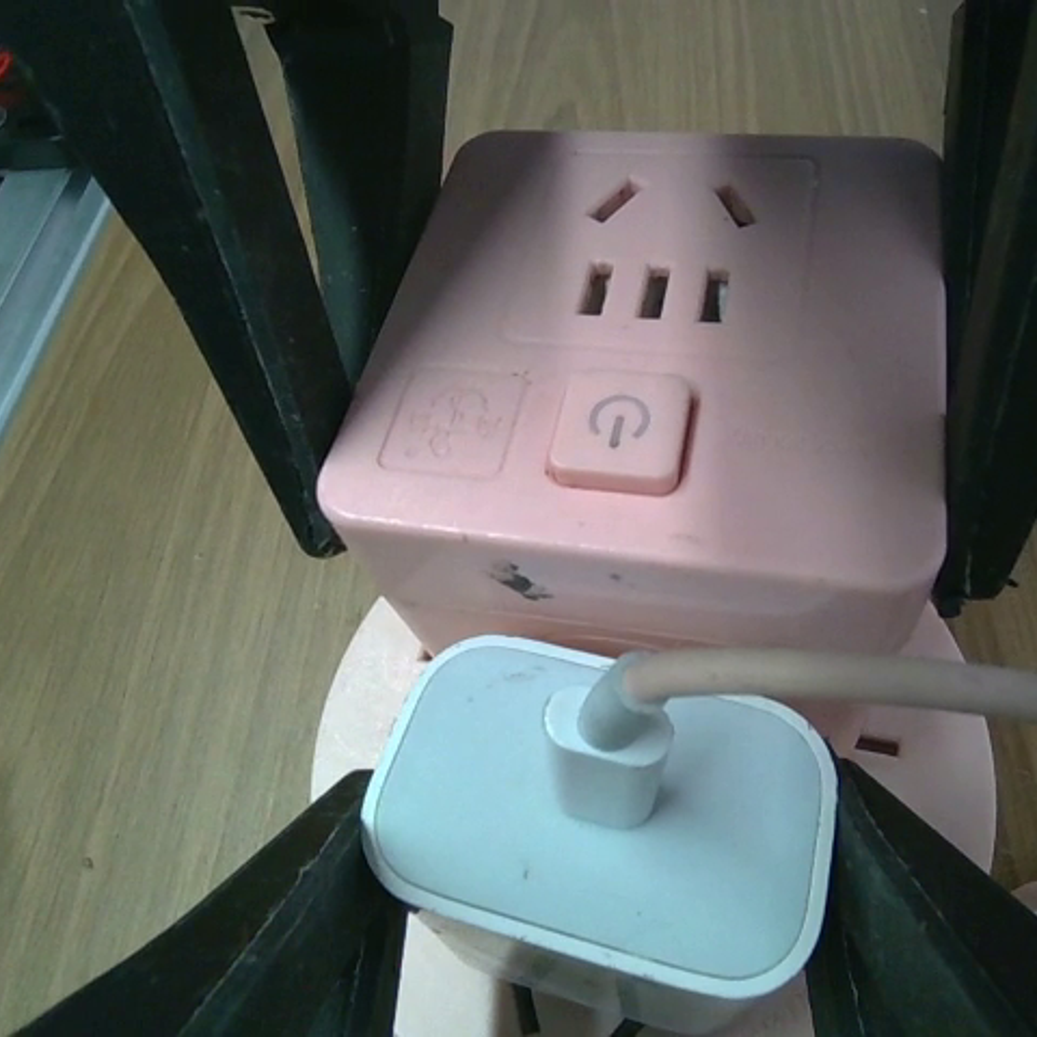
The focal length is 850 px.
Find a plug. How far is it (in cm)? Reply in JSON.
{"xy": [608, 739], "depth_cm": 6.7}
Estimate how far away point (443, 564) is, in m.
0.083
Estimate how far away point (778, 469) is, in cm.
7.6
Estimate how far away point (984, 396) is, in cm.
6.8
